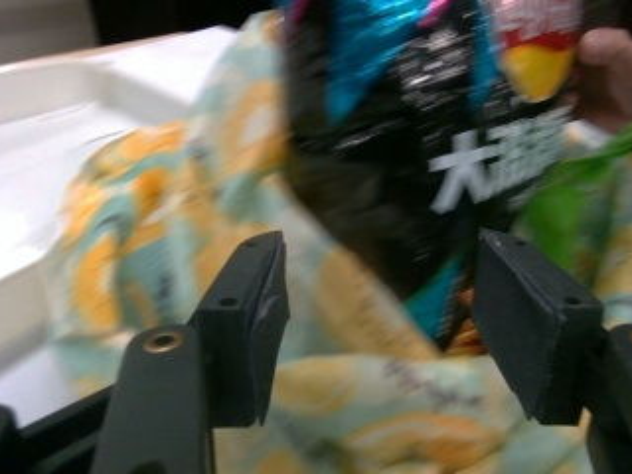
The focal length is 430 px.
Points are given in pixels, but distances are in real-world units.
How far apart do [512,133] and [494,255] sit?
76mm

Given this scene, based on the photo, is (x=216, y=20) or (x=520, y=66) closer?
(x=520, y=66)

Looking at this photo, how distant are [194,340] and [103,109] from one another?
14.75 inches

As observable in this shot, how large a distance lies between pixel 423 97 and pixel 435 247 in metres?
0.049

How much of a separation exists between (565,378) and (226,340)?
0.189ft

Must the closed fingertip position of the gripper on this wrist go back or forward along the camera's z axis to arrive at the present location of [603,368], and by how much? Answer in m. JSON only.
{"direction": "back", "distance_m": 0.049}

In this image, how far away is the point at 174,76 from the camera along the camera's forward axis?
1.536 feet

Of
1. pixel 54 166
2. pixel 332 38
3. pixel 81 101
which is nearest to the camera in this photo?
pixel 332 38

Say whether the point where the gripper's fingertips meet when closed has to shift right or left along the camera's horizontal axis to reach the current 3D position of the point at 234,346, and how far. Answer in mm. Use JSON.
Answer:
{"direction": "left", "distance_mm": 30}

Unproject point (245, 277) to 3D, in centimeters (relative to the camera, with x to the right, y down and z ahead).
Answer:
(-1.3, 0.8, 8.3)

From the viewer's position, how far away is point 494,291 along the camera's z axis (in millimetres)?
89

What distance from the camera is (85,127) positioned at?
1.162ft

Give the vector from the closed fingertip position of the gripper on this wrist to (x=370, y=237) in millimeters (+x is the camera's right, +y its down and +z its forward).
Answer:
(2, -7, 26)

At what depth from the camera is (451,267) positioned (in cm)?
14.5

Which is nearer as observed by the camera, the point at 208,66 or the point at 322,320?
the point at 322,320

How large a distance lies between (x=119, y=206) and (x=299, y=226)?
0.327 ft

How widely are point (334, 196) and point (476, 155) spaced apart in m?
0.050

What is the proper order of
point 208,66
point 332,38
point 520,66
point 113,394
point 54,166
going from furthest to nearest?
point 208,66 > point 54,166 > point 520,66 > point 332,38 > point 113,394

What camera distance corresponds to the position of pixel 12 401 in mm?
180

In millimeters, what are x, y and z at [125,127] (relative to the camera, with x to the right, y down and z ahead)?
(-157, -91, 363)

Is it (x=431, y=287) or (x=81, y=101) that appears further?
(x=81, y=101)

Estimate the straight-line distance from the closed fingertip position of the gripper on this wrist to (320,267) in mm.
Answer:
31

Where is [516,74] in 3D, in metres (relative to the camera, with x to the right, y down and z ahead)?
(0.067, -0.054, 0.139)

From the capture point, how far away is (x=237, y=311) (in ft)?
0.236

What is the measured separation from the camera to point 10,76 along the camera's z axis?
33.6cm

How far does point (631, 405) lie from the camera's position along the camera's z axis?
55mm

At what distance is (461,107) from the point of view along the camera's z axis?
132mm
